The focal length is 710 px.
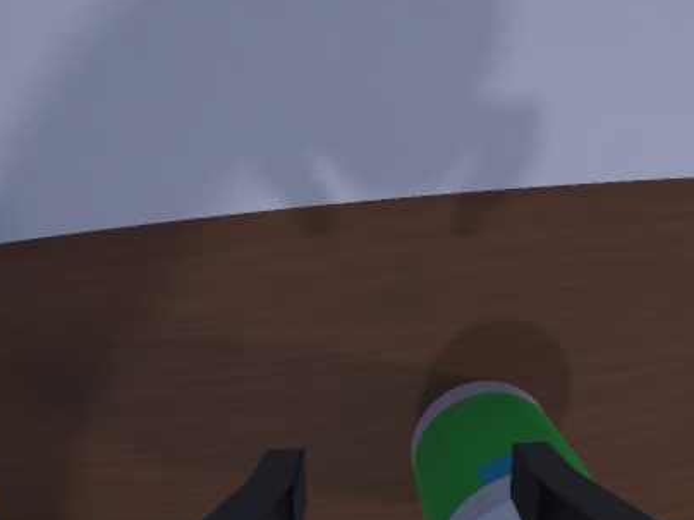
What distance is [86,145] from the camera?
282 millimetres

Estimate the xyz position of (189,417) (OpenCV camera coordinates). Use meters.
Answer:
(-0.070, 0.069, 0.302)

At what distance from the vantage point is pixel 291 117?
0.281 metres

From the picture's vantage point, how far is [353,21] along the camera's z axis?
27.5 cm

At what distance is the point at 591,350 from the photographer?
29.8cm

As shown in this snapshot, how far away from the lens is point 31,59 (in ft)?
0.905

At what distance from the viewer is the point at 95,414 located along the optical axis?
30.2 centimetres

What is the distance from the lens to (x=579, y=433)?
305 mm

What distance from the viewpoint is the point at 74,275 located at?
29.1 cm

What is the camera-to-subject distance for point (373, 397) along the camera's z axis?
30.1 centimetres
